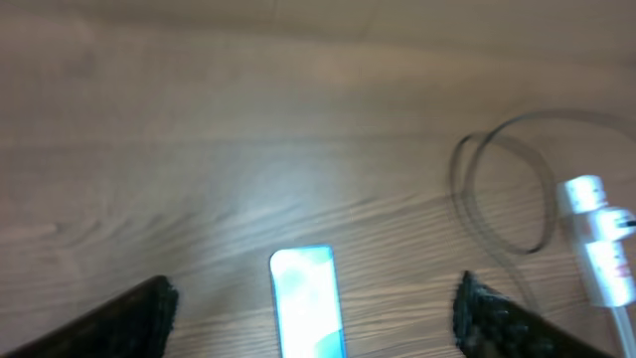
What depth does the camera see point <435, 88> at? [cm] No need to be exact.
53 cm
Could you figure out which of point <317, 296> and point <285, 36> is farther away?
point <285, 36>
Would you say point <586, 236> lies more than 30 cm from where the camera is?
yes
How far away does point <481, 62> sit from the point where this was shot? [cm] No need to be exact.
58 cm
I'd like the distance from the camera to point <263, 298>. [cm] No need to be exact.
38 cm
Looking at this photo, what's the depth of point <481, 49>? [cm] No need to be exact.
58 cm
